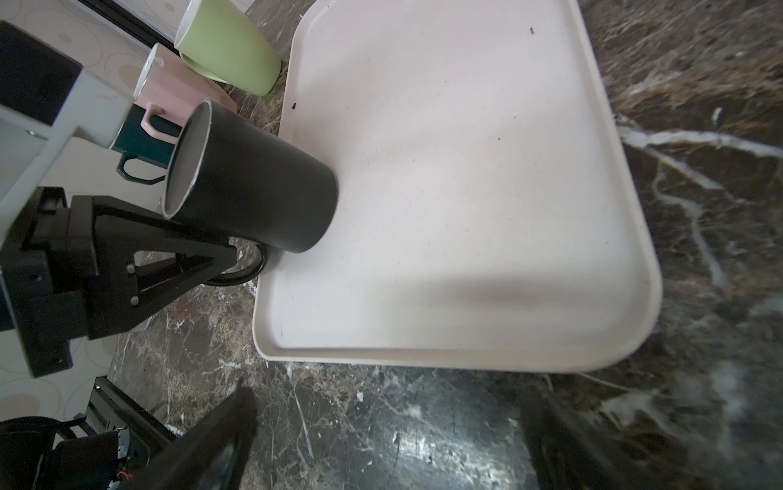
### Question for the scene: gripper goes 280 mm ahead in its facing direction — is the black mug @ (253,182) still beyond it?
No.

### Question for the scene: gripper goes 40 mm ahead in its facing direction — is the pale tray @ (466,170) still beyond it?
Yes.

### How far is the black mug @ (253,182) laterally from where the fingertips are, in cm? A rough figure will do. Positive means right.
-9

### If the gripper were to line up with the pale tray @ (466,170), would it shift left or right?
right

